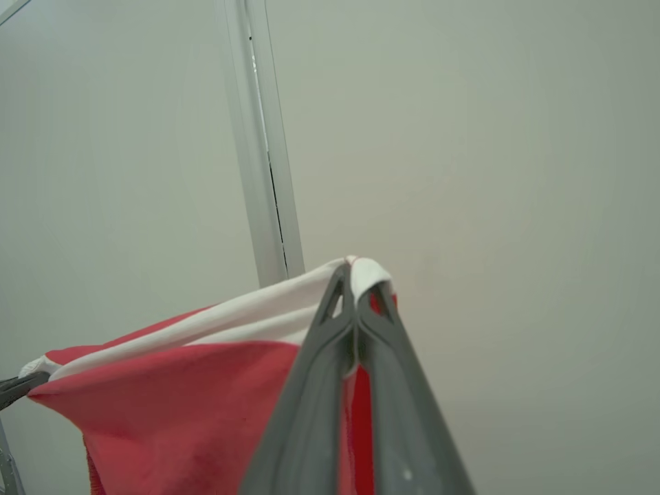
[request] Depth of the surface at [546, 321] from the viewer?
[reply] 0.345 m
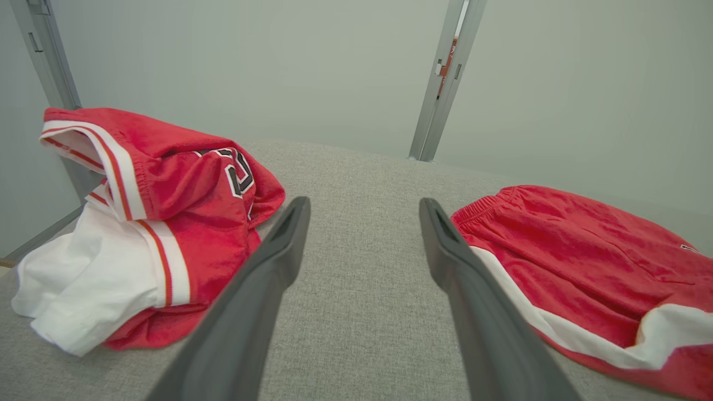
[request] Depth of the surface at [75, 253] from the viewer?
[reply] 0.184 m
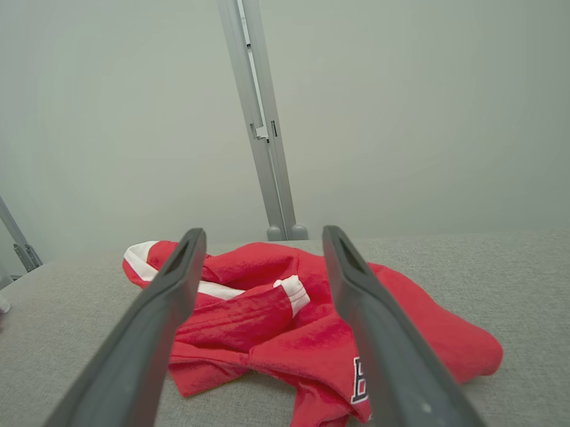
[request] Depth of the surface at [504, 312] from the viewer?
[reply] 0.260 m
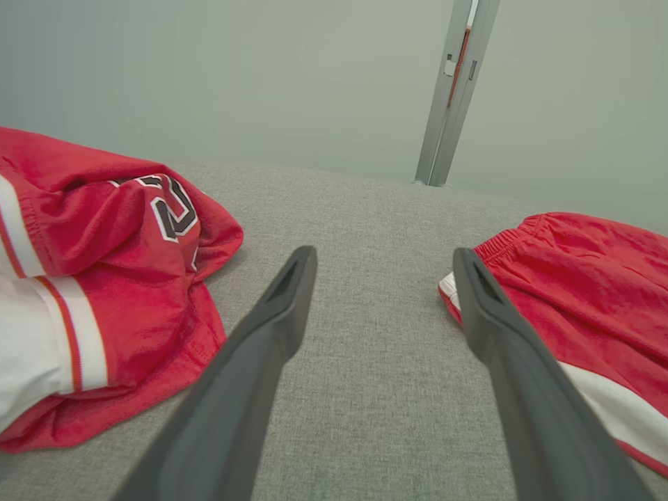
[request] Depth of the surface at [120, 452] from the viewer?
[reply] 0.178 m
